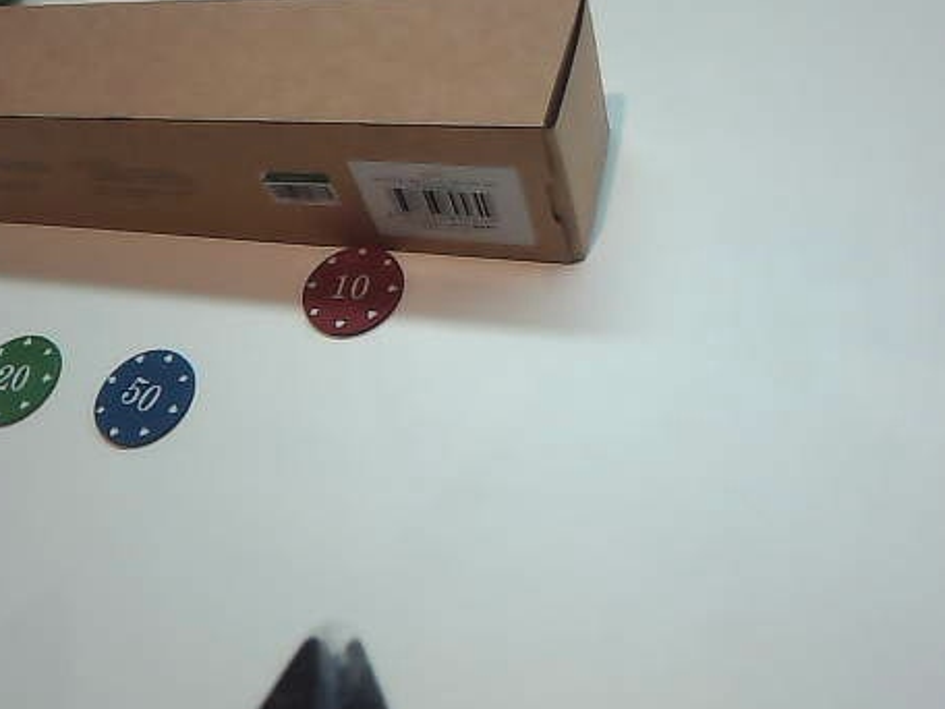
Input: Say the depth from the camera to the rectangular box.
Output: Close to 328 millimetres.
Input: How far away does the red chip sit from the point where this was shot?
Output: About 347 millimetres from the camera.
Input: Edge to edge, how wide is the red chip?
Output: 39 millimetres, roughly.
